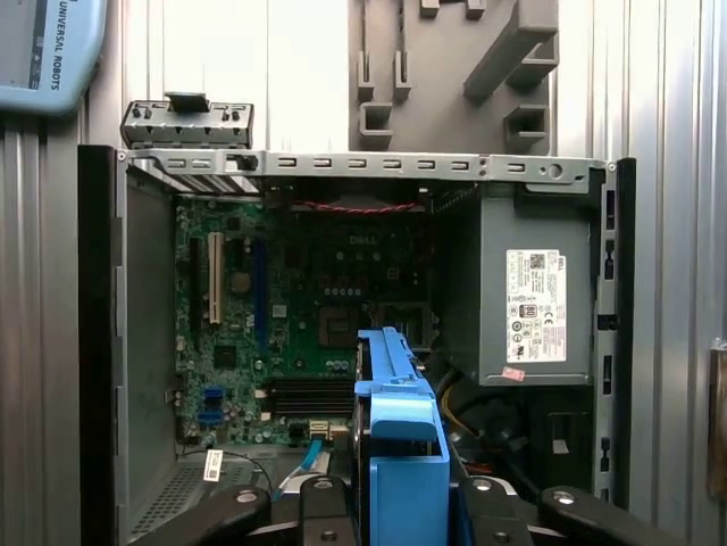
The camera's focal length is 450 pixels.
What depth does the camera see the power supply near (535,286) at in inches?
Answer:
12.2 inches
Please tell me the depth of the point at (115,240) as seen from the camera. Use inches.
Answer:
11.0 inches
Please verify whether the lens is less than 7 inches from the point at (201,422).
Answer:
No
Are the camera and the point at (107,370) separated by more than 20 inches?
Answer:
No
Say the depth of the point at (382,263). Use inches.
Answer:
17.5 inches
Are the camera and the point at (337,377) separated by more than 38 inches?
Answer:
No
